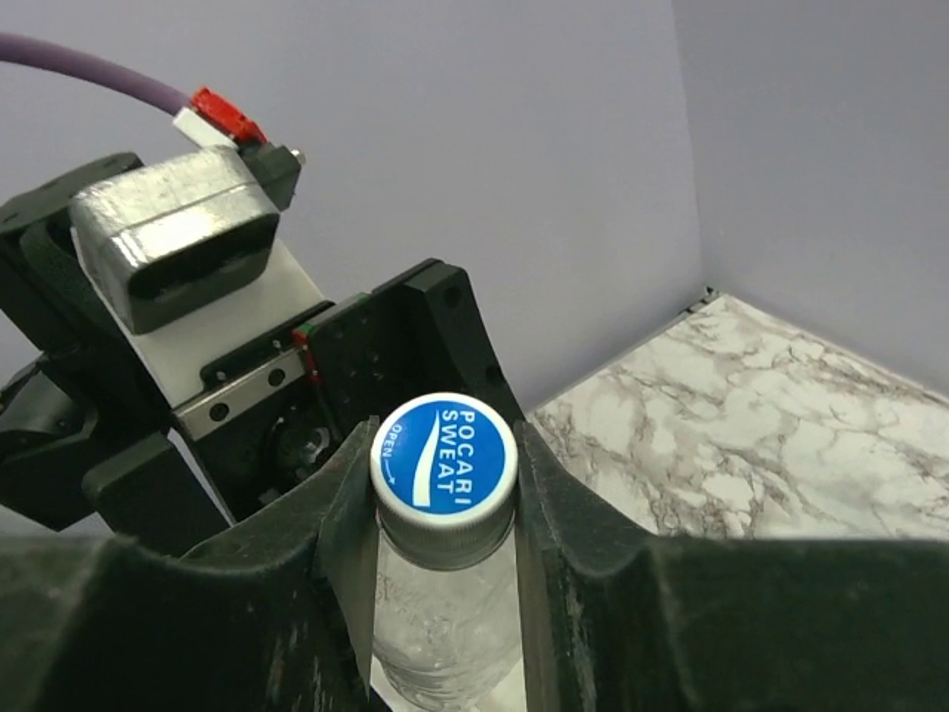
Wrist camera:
end effector tip to the blue-topped cap distance:
3.8 cm.
